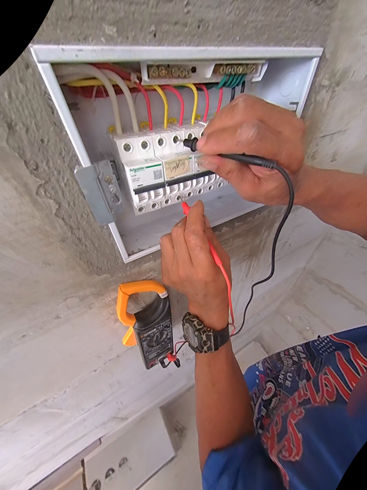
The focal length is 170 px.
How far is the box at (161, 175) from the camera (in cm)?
23.4
